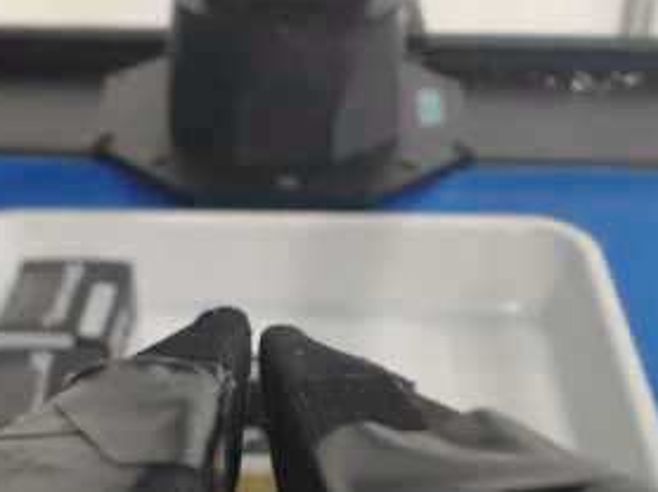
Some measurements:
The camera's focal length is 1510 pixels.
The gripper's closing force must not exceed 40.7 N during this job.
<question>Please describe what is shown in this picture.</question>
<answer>Two dark gripper fingers extend over a white tray on a blue surface, with dark box-like items at the left of the tray and a dark piece of equipment behind it.</answer>
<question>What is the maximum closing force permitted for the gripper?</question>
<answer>The maximum permitted closing force is 40.7 N.</answer>
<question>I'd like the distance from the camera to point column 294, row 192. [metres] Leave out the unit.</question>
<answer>0.737</answer>
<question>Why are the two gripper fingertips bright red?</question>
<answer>They are not red; they are black.</answer>
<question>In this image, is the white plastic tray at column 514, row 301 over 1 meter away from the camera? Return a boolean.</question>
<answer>false</answer>
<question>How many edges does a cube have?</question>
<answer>A cube has twelve edges.</answer>
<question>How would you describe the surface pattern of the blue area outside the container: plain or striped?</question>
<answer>Plain</answer>
